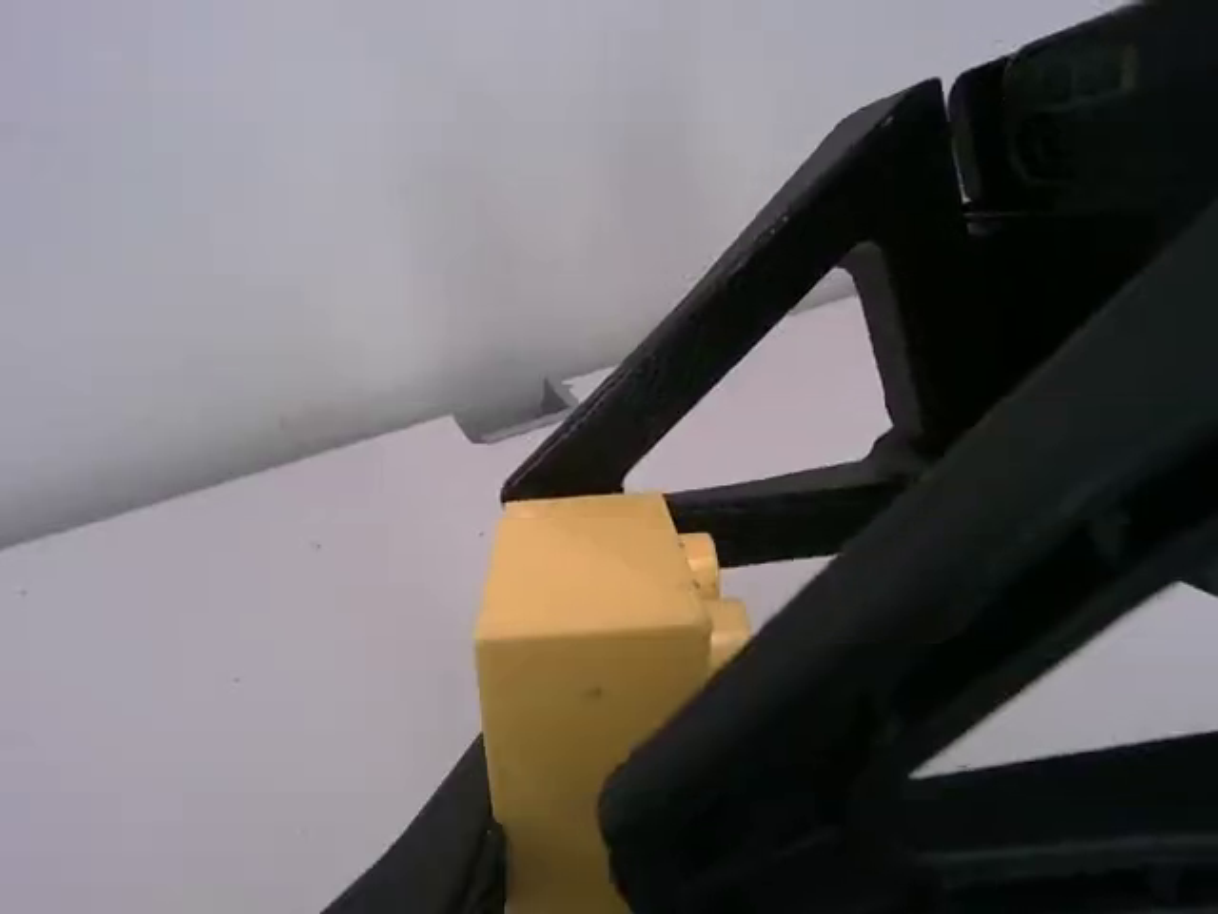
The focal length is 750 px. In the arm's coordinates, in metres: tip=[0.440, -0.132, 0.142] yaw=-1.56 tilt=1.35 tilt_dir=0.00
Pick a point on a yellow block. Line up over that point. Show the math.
Yellow block: pixel (592, 707)
Going straight down, the gripper lands at: (629, 733)
Offset right in the image ≈ -0.004 m
Offset up in the image ≈ -0.015 m, ignoring height (the point only appears above the landing spot because of the viewpoint)
Image right, in the arm's axes = (cos(yaw), sin(yaw)) = (cos(-1.56), sin(-1.56)) = (0.011, -1.000)
Image up, in the arm's axes = (-sin(yaw), cos(yaw)) = (1.000, 0.011)
Move = offset right × image right + offset up × image up = -0.004 × (0.011, -1.000) + (-0.015) × (1.000, 0.011) = (-0.015, 0.004) m
New position = tip + move = (0.440, -0.132) + (-0.015, 0.004) = (0.425, -0.128) m
Distance to move = √((-0.015)² + 0.004²) = 0.016 m
Lined up to begin with (within 0.02 m)? 0.016 < 0.02, so yes
